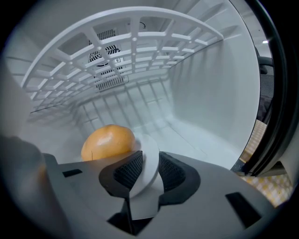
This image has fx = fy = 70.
1. Does the orange bun at pixel [109, 142] or the spot at [124, 108] sit farther from the camera?
A) the spot at [124, 108]
B) the orange bun at pixel [109, 142]
A
2. What depth would a depth sensor at the camera report for the spot at [106, 70]?
A) 2 in
B) 13 in
C) 7 in
D) 4 in
D
3. Compare the spot at [208, 139] with the spot at [195, 130]: which one is closer to the camera?
A) the spot at [195, 130]
B) the spot at [208, 139]
B
4. Tell me the distance from the viewpoint to the spot at [207, 155].
A) 4 in
B) 8 in
A
5. how far away is the spot at [106, 70] from the orange bun at pixel [109, 142]
A) 10 in
B) 5 in
B
